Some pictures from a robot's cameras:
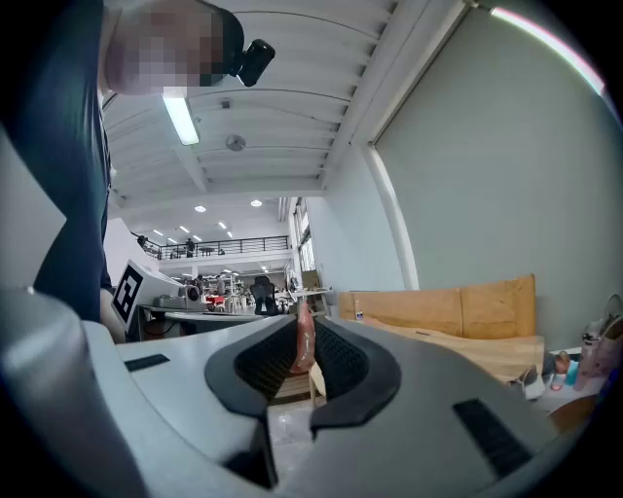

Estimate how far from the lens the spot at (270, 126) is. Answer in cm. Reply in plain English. From the lens, the spot at (270, 126) is about 149 centimetres away.
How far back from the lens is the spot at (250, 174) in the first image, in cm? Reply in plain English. The depth at the spot at (250, 174) in the first image is 224 centimetres.
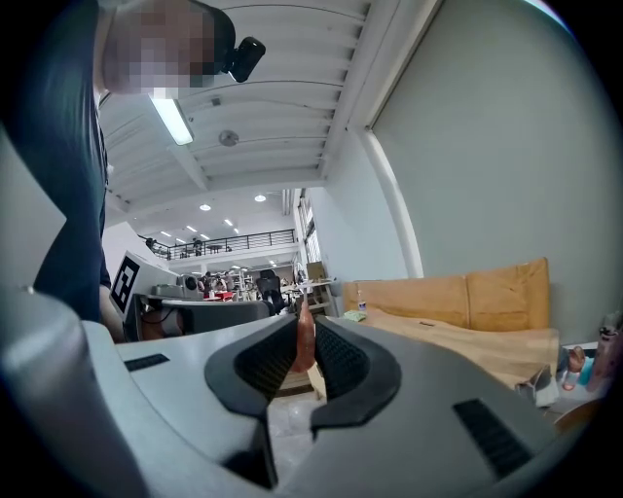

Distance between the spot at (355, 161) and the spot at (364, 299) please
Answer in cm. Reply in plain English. The vector from the spot at (355, 161) to the spot at (364, 299) has a length of 160 centimetres.
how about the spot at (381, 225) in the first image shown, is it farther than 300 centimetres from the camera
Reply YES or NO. NO
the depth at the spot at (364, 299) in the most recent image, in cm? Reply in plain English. The depth at the spot at (364, 299) in the most recent image is 163 centimetres.
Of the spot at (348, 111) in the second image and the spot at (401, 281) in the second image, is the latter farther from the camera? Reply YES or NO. NO
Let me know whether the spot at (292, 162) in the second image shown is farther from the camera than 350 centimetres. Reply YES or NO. NO
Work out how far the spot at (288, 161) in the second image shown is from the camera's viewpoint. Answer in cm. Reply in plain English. The camera sees the spot at (288, 161) in the second image shown at a depth of 227 centimetres.
